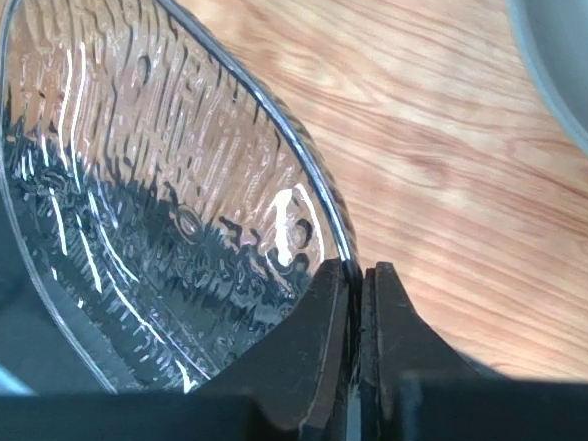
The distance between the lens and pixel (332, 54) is 217 mm.
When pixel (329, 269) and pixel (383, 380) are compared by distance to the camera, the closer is pixel (383, 380).
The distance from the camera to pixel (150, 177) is 173 mm.
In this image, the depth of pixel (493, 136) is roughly 192 mm.
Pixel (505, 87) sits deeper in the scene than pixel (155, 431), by 151 mm.
